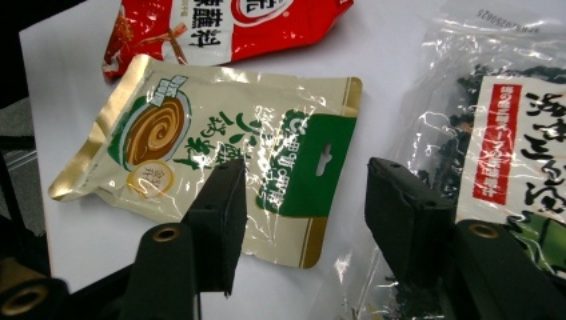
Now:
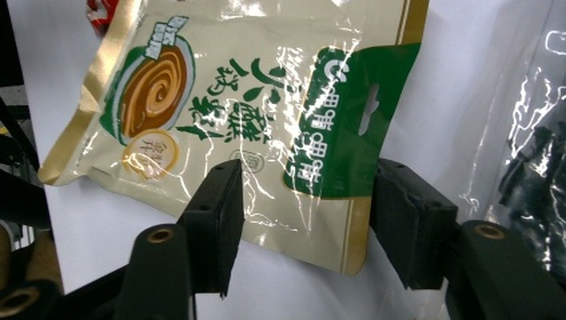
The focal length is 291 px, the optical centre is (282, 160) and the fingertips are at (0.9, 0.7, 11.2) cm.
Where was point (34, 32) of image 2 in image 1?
[45, 75]
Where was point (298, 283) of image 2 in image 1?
[263, 280]
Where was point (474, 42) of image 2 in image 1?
[389, 114]
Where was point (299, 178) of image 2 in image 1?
[268, 201]
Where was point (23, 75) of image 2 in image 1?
[31, 108]
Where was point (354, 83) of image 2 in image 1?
[311, 136]
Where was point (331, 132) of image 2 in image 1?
[293, 169]
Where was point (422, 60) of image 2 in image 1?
[358, 125]
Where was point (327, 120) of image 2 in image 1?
[290, 160]
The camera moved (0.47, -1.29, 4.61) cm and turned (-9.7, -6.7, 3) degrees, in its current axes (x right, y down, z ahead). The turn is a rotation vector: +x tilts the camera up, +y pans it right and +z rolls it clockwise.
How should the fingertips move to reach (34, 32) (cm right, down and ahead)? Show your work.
Match in image 1: (45, 75)
Lens distortion: small
Corrected for the turn = (45, 75) rotated by (9.7, 6.7, -3) degrees = (80, 40)
Parallax in x = 80 − 34 = 46 px
Pixels from centre = 80 − 282 = -202 px
Depth = (focal length × move right − pixels from centre × move ahead) ÷ parallax = (291 × 0.47 − (-202) × 4.61) ÷ 46 = (136.77 − (-931.22)) ÷ 46 = 1067.99 ÷ 46 = 23.2 cm
Right of the camera ≈ -20.0 cm
Down from the camera ≈ -10.3 cm
Offset = (right, down, depth) − fingertips = (-20.0, -10.3, 23.2) − (0.9, 0.7, 11.2) = (-20.9, -11.0, 12.0) cm
Between the fingers? no
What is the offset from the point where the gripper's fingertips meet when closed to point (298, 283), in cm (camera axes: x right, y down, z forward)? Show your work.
Match in image 1: (263, 280)
Lens distortion: small
Corrected for the turn = (263, 280) rotated by (9.7, 6.7, -3) degrees = (302, 226)
Parallax in y = 226 − 283 = -57 px
Pixels from centre = 226 − 160 = 66 px
Depth = (focal length × move down − pixels from centre × move ahead) ÷ parallax = (291 × (-1.29) − 66 × 4.61) ÷ (-57) = (-375.39 − 304.26) ÷ (-57) = -679.65 ÷ (-57) = 11.9 cm
Right of the camera = (x − centre x) × depth ÷ focal length = (298 − 282) × 11.9 ÷ 291 = 0.7 cm
Down from the camera = (y − centre y) × depth ÷ focal length = (283 − 160) × 11.9 ÷ 291 = 5.0 cm
Offset = (right, down, depth) − fingertips = (0.7, 5.0, 11.9) − (0.9, 0.7, 11.2) = (-0.2, 4.3, 0.7) cm
Between the fingers? no
